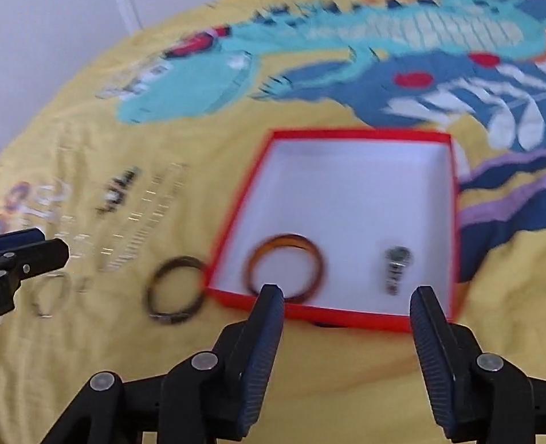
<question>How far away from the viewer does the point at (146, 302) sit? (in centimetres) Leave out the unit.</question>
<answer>34.6</answer>
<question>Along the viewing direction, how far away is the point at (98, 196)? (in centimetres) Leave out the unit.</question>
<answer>49.8</answer>
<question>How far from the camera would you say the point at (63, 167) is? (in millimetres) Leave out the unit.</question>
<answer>585</answer>
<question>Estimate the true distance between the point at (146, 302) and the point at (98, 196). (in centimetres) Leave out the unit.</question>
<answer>23.7</answer>
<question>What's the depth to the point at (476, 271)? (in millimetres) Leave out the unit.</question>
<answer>250</answer>
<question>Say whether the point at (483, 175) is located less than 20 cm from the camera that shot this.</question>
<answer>no</answer>
